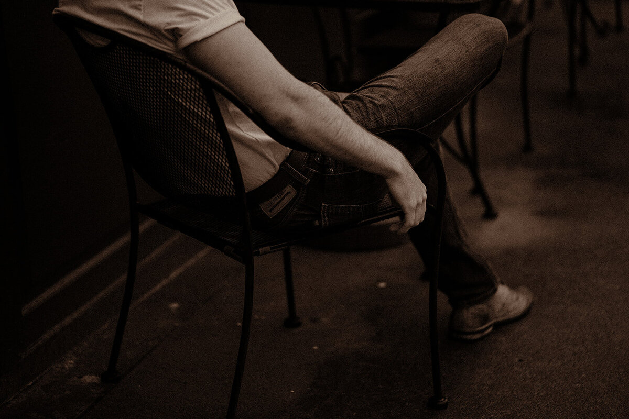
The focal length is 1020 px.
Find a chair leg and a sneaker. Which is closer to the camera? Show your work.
Chair leg: at (433, 285), depth ≈ 245.0 cm
Sneaker: at (490, 312), depth ≈ 277.9 cm
Depths: 245.0 < 277.9
Closer: chair leg
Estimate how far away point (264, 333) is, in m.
2.89
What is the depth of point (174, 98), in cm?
209.4
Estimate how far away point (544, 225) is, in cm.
344.7
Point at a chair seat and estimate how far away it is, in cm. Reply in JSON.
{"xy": [233, 231], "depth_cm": 232.9}
